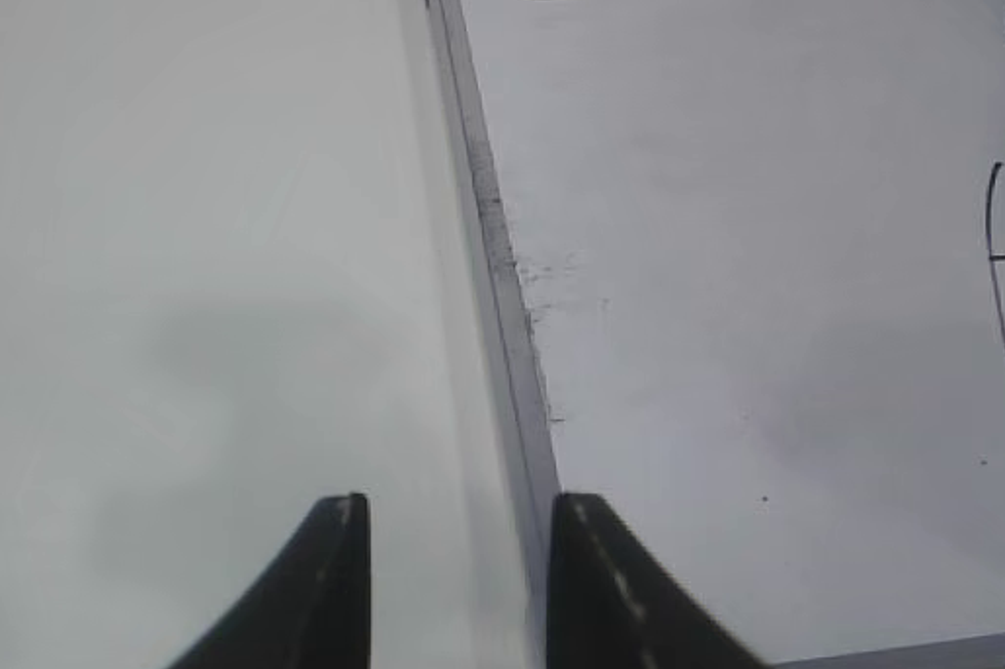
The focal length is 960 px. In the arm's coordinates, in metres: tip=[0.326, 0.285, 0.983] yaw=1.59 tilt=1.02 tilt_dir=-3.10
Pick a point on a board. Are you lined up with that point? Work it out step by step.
Board: at (754, 227)
Where the gripper would land, going straight down: below the picture
Gap right in the picture: about 0.121 m
Gap up in the picture: about 0.233 m
Picture right, in the arm's axes = (cos(yaw), sin(yaw)) = (cos(1.59), sin(1.59)) = (-0.019, 1.000)
Picture up, in the arm's axes = (-sin(yaw), cos(yaw)) = (-1.000, -0.019)
Move = gap right * picture right + gap up * picture up = 0.121 * (-0.019, 1.000) + 0.233 * (-1.000, -0.019) = (-0.235, 0.117) m
Target = tip + move = (0.326, 0.285) + (-0.235, 0.117) = (0.091, 0.402) m
Distance to move = sqrt((-0.235)^2 + 0.117^2) = 0.263 m
Lined up (within 0.02 m)? 0.263 >= 0.02, so no
